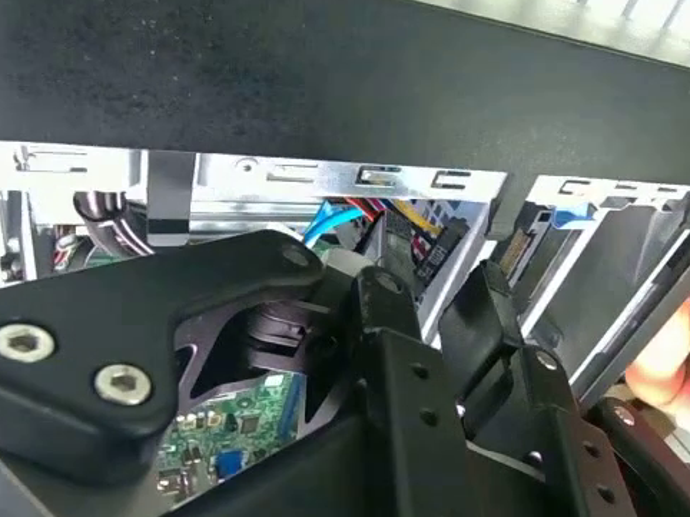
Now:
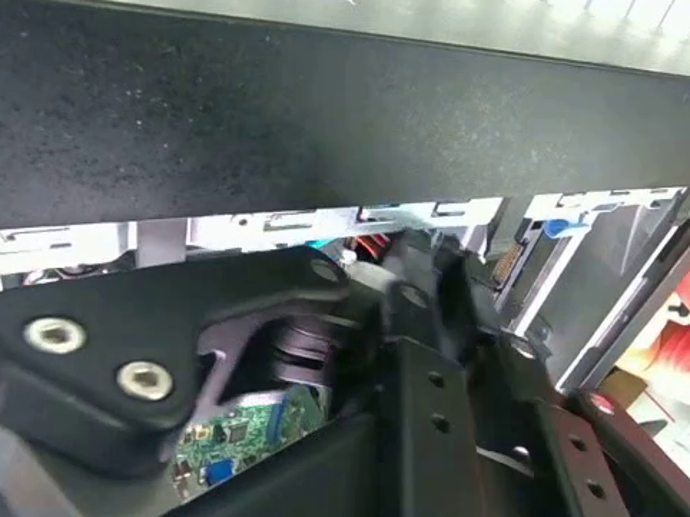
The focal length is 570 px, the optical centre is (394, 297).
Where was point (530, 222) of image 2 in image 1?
[536, 210]
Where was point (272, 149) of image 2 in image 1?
[275, 94]
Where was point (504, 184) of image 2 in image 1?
[502, 158]
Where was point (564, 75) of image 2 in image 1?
[563, 53]
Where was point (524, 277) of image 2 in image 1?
[531, 270]
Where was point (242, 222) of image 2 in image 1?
[247, 168]
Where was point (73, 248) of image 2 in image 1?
[89, 174]
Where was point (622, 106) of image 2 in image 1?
[623, 92]
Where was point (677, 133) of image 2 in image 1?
[683, 128]
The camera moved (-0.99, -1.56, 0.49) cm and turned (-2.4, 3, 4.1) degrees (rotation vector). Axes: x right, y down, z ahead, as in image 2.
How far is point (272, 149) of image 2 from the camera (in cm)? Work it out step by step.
Same point in image 1: (275, 94)
Lens distortion: small
Without the rotation = (275, 94) rotated by (2.4, -3, -4.1) degrees = (226, 74)
Disparity in y = 74 - 149 = -75 px
Pixels from centre = 74 - 297 = -223 px
Depth = (focal length * move down - pixels from centre * move ahead) / disparity = (570 * (-1.56) - (-223) * 0.49) / (-75) = (-889.2 - (-109.27)) / (-75) = -779.93 / (-75) = 10.4 cm
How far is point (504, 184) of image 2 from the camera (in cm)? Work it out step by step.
Same point in image 1: (502, 158)
Lens distortion: small
Without the rotation = (502, 158) rotated by (2.4, -3, -4.1) degrees = (461, 127)
Disparity in y = 127 - 184 = -57 px
Pixels from centre = 127 - 297 = -170 px
Depth = (focal length * move down - pixels from centre * move ahead) / disparity = (570 * (-1.56) - (-170) * 0.49) / (-57) = (-889.2 - (-83.3)) / (-57) = -805.9 / (-57) = 14.1 cm
